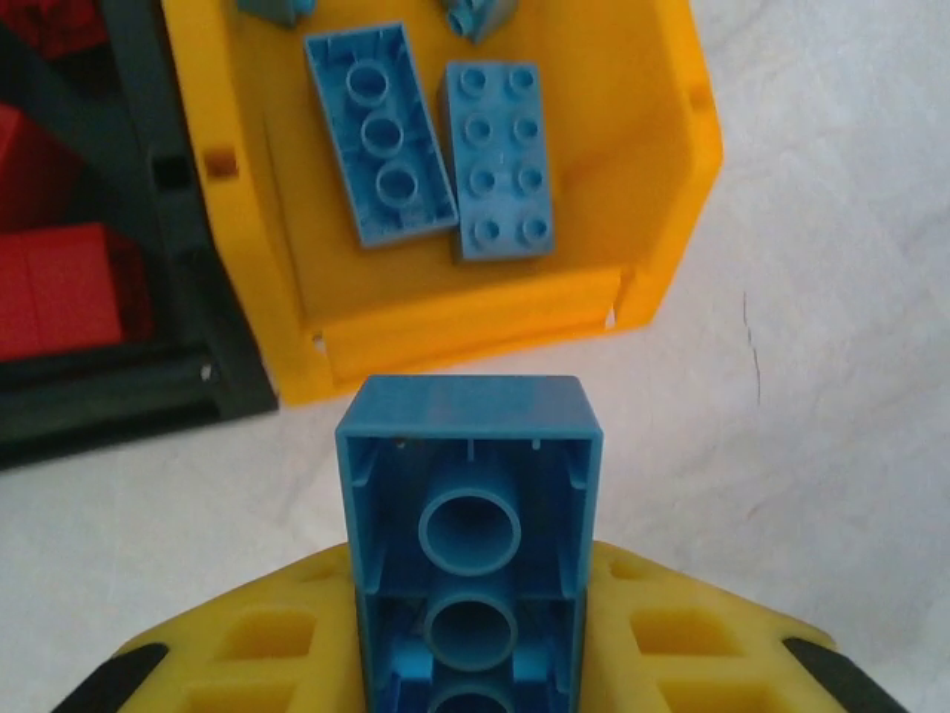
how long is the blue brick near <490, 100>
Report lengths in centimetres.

around 6.3 cm

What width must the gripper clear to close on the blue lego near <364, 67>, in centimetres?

around 3.0 cm

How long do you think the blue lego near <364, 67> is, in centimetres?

around 6.4 cm

